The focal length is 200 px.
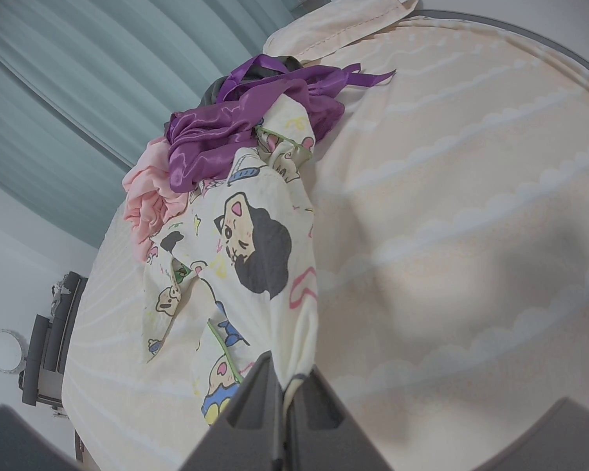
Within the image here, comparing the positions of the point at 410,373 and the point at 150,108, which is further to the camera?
the point at 150,108

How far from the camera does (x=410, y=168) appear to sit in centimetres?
15.5

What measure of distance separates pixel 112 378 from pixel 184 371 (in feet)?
0.888

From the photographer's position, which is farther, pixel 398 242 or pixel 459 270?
pixel 398 242

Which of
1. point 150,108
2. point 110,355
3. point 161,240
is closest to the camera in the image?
point 161,240

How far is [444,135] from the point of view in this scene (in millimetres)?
152

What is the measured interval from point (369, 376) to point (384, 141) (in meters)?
0.199

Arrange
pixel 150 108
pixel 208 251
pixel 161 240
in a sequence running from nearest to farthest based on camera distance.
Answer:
pixel 208 251 → pixel 161 240 → pixel 150 108

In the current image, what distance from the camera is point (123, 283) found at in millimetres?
393

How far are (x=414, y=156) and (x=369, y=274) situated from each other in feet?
0.375

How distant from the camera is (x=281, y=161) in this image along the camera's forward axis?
17.4 centimetres

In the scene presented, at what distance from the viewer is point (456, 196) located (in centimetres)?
12.3

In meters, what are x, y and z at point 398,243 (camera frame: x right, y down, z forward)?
(0.069, 0.005, 0.127)

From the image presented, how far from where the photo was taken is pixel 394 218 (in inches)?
5.49

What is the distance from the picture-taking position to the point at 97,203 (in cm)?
145.5

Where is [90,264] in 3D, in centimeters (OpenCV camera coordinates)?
(-259.0, 33.3, 181.7)

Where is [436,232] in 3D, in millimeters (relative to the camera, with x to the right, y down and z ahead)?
(93, -3, 118)

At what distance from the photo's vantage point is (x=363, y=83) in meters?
0.248

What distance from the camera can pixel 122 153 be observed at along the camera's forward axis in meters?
1.217

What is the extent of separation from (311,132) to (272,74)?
0.142 meters

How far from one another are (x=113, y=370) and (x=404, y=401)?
1.517 ft

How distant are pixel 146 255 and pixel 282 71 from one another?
0.347m
